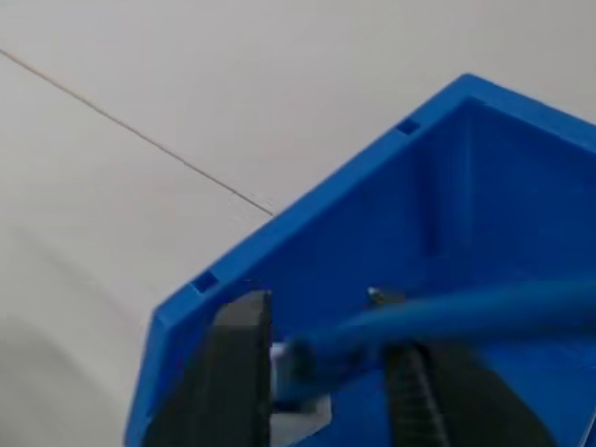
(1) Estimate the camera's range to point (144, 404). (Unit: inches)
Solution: about 6.4 inches
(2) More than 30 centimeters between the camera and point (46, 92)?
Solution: yes
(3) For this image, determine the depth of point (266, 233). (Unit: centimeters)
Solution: about 17.7 centimeters
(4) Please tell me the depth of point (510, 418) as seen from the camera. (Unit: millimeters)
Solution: about 66 millimeters
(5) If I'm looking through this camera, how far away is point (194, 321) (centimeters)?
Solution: about 16.5 centimeters
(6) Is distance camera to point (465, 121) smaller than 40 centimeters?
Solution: yes
